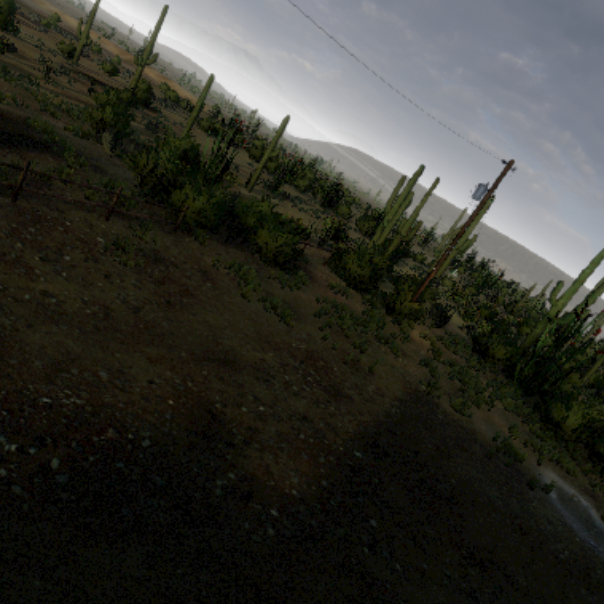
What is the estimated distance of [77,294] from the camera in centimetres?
911

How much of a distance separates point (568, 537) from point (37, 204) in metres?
14.8

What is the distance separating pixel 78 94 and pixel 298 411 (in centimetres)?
3447

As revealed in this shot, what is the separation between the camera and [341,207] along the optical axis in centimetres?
5805

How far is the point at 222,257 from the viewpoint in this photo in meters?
15.3

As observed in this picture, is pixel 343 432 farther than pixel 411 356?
No

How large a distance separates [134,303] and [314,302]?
29.2 ft

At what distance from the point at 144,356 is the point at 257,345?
3764mm

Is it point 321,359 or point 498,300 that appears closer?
point 321,359

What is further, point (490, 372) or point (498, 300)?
point (498, 300)

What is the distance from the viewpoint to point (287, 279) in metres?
17.4

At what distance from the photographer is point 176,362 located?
878 cm

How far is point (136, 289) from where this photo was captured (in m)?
10.8

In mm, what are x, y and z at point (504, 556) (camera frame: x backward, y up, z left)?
(-9397, -4806, -3801)

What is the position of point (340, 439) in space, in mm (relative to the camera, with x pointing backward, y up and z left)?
(-9905, -2712, -748)

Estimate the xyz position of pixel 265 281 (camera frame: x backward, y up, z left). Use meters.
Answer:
(-16.72, 0.64, 1.21)

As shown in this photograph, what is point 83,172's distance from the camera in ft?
52.3

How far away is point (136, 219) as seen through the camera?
14.7m

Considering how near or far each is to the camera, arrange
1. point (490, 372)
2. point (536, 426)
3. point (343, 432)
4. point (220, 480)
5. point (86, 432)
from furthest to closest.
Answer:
point (490, 372) > point (536, 426) > point (343, 432) > point (220, 480) > point (86, 432)

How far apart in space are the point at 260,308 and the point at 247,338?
238 cm

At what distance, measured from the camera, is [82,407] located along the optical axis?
21.0 feet

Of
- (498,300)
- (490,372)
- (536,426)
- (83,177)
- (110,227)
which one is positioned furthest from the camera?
(498,300)

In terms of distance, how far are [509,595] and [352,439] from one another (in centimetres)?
375
